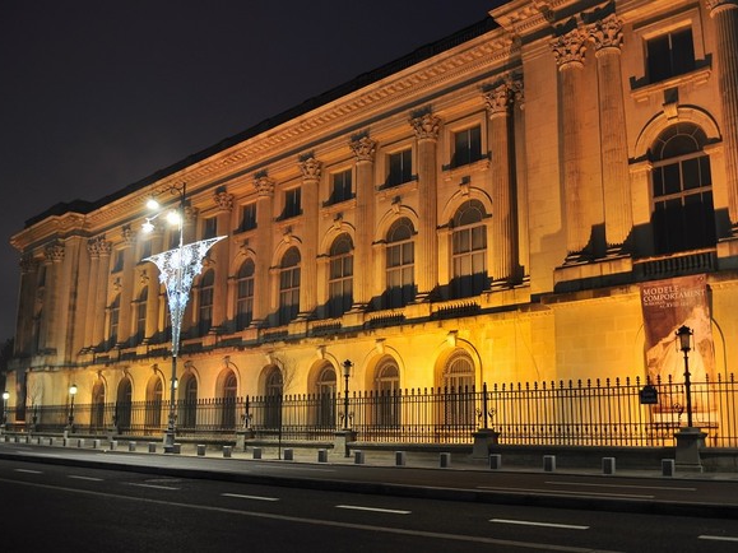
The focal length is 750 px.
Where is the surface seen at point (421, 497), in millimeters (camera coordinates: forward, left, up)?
(13114, -911, -3851)

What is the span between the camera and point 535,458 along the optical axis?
73.4 feet

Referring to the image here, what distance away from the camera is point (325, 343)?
36.8m

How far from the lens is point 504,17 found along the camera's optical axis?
30468 mm

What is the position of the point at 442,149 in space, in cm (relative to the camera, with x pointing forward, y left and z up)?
(3493, -343, 589)

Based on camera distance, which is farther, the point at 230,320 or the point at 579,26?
the point at 230,320

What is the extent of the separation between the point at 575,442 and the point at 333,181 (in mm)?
21400

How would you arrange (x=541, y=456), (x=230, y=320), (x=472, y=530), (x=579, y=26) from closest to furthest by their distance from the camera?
(x=472, y=530), (x=541, y=456), (x=579, y=26), (x=230, y=320)

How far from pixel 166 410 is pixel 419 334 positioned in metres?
20.4

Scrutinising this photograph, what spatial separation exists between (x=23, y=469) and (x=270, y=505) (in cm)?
1112

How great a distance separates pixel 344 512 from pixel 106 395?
47027mm

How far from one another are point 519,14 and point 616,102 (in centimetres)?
603

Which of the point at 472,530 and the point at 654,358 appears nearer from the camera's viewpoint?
the point at 472,530

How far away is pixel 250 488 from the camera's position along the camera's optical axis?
578 inches

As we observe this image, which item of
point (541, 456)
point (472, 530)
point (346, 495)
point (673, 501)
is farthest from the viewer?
point (541, 456)

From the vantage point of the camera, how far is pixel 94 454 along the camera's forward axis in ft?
95.0

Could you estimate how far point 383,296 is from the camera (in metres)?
36.0

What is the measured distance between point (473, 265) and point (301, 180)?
1296cm

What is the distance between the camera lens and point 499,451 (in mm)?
23283

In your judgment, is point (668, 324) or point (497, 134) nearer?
point (668, 324)

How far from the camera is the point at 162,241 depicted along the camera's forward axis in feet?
170

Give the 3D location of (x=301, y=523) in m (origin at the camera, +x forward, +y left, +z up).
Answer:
(9.43, 0.84, -3.08)

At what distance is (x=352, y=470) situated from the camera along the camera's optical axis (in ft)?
65.6
